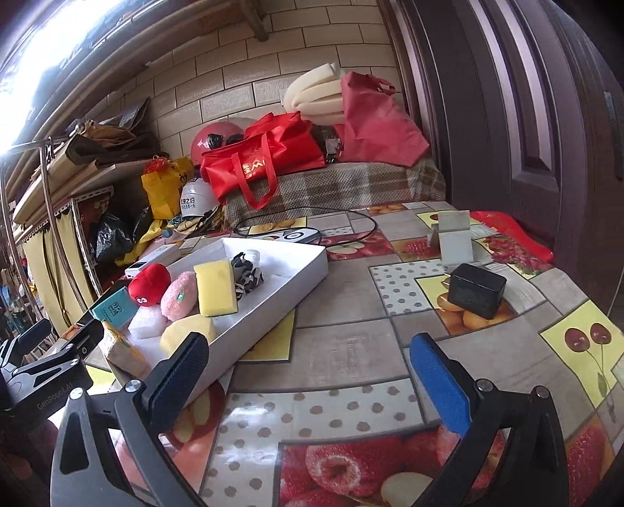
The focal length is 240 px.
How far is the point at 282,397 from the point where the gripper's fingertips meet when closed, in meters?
0.089

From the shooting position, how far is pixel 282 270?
0.375m

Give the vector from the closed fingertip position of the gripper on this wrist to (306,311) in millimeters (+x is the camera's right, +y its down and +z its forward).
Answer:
(-4, 19, 151)

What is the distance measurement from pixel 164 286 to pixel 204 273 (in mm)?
92

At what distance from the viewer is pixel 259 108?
2.938 ft

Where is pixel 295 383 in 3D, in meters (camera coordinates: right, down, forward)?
(-0.012, 0.101, 0.188)

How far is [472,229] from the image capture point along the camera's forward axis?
0.399 meters

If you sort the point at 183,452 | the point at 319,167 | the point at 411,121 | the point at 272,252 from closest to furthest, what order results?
the point at 183,452
the point at 272,252
the point at 411,121
the point at 319,167

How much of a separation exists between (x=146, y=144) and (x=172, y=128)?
160 millimetres

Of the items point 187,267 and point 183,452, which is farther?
point 187,267

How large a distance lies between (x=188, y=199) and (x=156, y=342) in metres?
0.743

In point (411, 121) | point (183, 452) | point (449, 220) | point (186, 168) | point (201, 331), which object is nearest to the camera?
point (183, 452)

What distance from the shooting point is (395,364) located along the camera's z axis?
0.187 m

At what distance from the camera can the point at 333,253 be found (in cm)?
41.4

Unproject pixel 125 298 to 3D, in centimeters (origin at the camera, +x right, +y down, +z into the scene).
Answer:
(-27.7, 5.2, 28.4)

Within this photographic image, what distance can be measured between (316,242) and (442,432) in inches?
15.61

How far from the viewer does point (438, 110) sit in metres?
0.588

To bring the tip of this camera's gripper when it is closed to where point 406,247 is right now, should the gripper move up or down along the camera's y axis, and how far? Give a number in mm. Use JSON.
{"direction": "up", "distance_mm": 66}

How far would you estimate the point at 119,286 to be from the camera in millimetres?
387

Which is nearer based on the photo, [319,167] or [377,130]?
[377,130]

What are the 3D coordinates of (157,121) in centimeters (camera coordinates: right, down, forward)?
(-78.7, -74.3, 90.0)

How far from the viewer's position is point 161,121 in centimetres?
90.1

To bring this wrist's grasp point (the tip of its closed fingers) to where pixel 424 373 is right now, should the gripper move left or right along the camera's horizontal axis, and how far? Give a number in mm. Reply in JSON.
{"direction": "right", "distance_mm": 50}

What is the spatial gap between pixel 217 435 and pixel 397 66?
4.256ft

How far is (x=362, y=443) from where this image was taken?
127mm

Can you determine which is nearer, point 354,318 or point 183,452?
point 183,452
